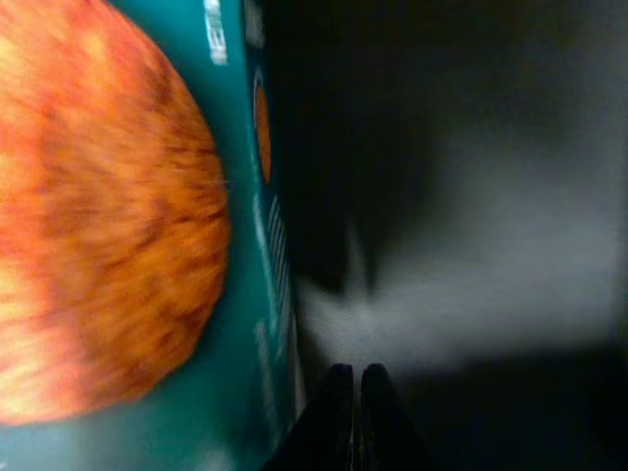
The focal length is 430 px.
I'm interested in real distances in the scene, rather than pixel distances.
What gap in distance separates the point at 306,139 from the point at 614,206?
8.4 cm

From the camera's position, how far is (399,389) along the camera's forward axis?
4.89 inches

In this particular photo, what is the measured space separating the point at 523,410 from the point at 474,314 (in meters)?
0.037

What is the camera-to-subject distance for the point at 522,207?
105mm

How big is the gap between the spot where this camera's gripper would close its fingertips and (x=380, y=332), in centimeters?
2.5

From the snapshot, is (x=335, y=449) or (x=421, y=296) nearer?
(x=335, y=449)

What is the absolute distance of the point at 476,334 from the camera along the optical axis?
11.9 cm

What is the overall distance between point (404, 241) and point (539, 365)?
2.38 inches

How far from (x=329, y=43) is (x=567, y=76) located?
5.6 centimetres

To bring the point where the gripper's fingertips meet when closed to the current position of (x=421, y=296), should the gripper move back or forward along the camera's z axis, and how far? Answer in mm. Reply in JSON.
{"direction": "forward", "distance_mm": 18}

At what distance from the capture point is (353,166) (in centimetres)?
10.0

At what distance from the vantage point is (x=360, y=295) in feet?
0.369

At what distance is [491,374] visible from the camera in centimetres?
12.1

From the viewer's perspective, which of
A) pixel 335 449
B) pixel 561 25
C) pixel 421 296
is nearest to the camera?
pixel 335 449

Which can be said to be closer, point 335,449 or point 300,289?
point 335,449

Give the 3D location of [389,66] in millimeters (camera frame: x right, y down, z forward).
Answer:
(17, -37, 92)

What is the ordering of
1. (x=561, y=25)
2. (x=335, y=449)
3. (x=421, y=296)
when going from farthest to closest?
(x=421, y=296)
(x=561, y=25)
(x=335, y=449)

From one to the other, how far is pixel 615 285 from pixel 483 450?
2.51 inches

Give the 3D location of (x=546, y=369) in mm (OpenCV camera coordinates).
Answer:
(70, 41, 122)

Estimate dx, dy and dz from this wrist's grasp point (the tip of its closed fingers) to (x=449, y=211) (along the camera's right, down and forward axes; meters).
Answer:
(0.026, -0.040, 0.010)

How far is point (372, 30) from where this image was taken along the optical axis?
90mm

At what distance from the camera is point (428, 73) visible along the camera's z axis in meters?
0.093

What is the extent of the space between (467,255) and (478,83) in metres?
0.043

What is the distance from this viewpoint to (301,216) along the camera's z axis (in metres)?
0.104

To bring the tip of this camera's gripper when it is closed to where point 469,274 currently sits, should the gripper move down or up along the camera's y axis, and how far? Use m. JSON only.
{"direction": "up", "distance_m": 0.023}

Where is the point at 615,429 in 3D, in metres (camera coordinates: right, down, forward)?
(0.096, 0.062, 0.126)

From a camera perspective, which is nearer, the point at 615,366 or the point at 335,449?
the point at 335,449
